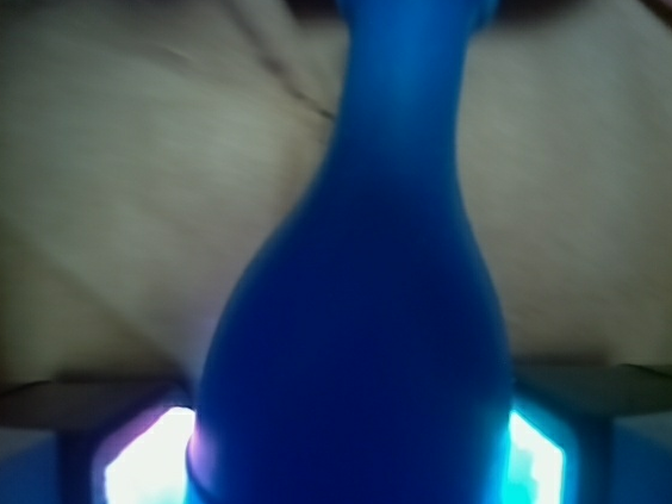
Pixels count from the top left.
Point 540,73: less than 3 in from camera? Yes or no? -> yes
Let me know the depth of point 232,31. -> roughly 2.2 in
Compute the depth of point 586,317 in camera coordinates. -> roughly 2.5 in
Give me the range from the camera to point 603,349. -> roughly 2.5 in
